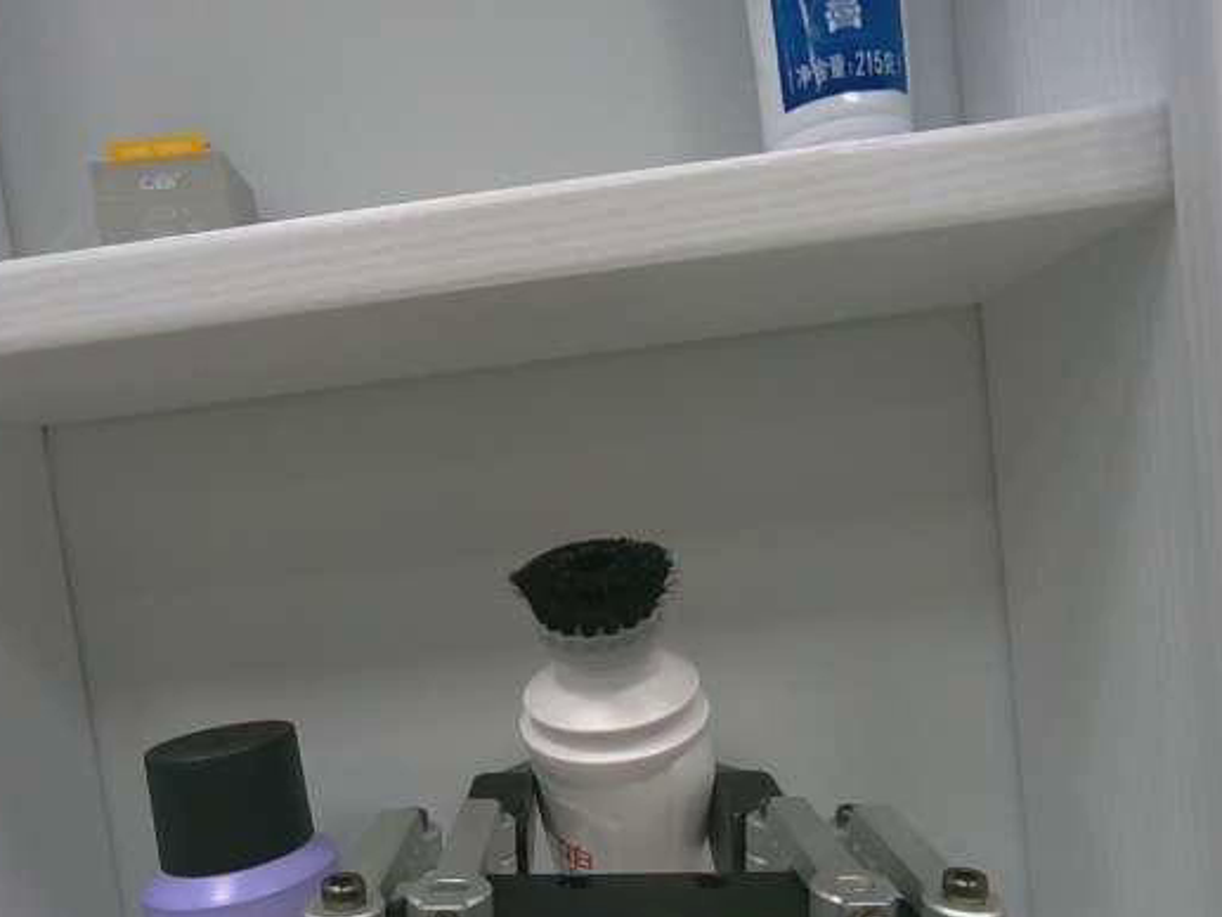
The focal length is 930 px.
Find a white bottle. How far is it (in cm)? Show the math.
Pixel: (830, 57)
Edge pixels: (757, 75), (905, 66)
Span in pixels = sqrt((905 - 757)^2 + (75 - 66)^2) = 148 px
Actual span: about 3.1 cm
Distance from the camera = focal length * actual span / span in pixels = 930 * 3.1 / 148 = 19.5 cm
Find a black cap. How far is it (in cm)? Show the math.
Pixel: (230, 804)
Edge pixels: (153, 812), (304, 784)
Span in pixels = sqrt((304 - 153)^2 + (812 - 784)^2) = 154 px
Actual span: about 3.1 cm
Distance from the camera = focal length * actual span / span in pixels = 930 * 3.1 / 154 = 18.7 cm
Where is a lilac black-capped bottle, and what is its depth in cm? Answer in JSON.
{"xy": [247, 863], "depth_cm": 19.7}
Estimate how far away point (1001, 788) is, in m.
0.250
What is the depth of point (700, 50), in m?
0.230
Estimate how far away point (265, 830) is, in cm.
20.0
